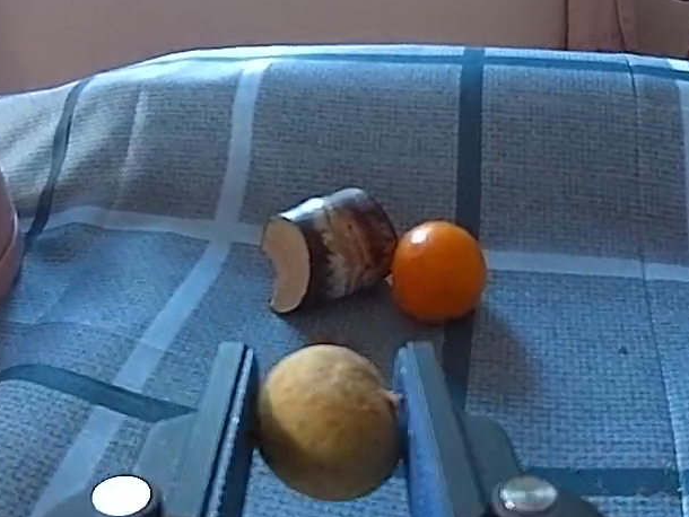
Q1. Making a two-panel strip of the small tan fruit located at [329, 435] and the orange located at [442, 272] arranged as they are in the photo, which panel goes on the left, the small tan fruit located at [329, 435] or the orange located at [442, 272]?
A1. the small tan fruit

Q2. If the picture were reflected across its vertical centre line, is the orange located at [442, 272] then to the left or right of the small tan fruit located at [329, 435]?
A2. left

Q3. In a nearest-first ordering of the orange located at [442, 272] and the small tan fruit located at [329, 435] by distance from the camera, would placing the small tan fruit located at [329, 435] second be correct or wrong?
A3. wrong

